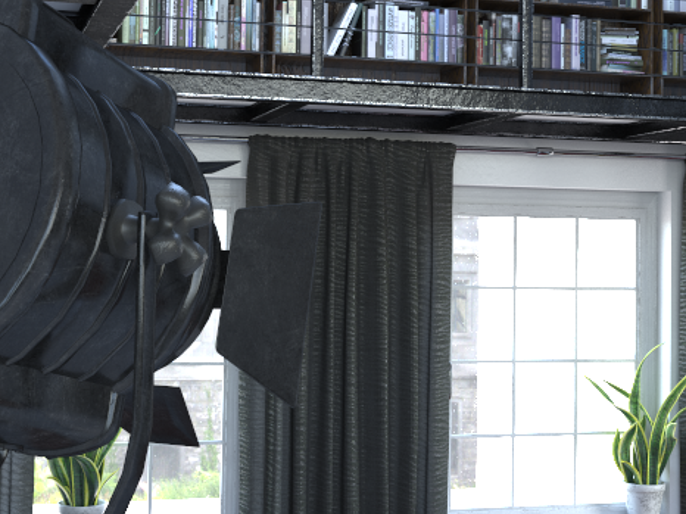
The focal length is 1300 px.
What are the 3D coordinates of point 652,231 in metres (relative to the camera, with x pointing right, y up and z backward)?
(1.50, 0.12, -6.32)

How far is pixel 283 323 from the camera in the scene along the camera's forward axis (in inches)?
51.1

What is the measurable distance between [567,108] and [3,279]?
4.26 m

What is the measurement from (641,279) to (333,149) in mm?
1715

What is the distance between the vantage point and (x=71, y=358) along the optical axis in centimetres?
107

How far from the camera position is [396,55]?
5.53 meters

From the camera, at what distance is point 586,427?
6.24m

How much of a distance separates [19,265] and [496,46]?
4883mm

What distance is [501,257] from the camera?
20.1 feet

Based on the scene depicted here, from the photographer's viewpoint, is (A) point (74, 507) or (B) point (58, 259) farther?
(A) point (74, 507)

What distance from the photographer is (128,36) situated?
521 centimetres

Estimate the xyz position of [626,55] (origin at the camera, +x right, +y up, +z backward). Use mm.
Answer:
(1277, 910, -5864)

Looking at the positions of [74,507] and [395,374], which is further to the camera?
[395,374]

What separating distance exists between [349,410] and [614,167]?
172cm

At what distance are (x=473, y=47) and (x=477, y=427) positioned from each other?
1.75 meters

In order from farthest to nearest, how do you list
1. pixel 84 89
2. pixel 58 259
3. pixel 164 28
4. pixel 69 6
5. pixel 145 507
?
pixel 145 507 → pixel 164 28 → pixel 69 6 → pixel 84 89 → pixel 58 259

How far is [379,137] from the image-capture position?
5.79 meters

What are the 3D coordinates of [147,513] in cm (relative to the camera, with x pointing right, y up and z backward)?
(-84, -110, -563)

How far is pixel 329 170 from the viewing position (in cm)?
561

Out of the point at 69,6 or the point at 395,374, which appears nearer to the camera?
the point at 69,6

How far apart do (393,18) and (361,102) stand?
2.93 ft

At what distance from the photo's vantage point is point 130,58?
5.47 metres

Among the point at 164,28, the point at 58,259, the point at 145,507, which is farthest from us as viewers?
the point at 145,507
